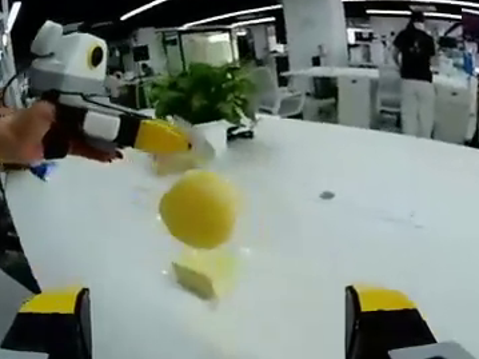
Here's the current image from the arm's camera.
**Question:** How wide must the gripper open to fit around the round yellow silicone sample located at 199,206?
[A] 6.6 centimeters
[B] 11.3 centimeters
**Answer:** [A]

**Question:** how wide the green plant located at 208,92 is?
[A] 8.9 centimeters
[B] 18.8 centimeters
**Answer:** [B]

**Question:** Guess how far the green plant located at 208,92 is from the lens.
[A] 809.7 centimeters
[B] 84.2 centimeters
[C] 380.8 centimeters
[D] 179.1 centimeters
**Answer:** [B]

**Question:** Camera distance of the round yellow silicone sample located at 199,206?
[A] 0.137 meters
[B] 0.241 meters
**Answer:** [B]

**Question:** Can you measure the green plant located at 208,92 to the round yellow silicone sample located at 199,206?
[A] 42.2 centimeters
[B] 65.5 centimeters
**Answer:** [B]

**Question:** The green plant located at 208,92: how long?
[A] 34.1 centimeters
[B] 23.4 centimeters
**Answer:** [A]

